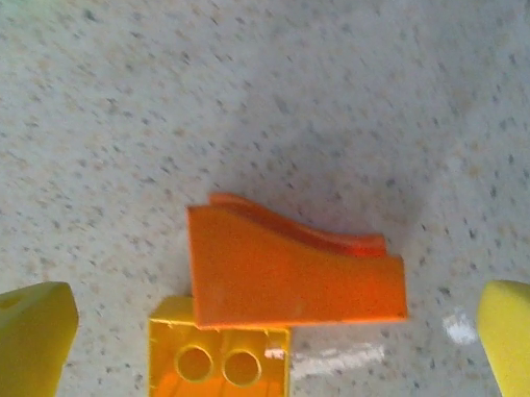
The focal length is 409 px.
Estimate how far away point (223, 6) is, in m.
0.153
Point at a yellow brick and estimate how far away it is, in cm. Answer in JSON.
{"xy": [218, 356], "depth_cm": 13.4}
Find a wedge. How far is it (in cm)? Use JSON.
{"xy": [294, 277], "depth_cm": 12.2}
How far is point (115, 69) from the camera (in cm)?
15.7
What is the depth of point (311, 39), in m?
0.150
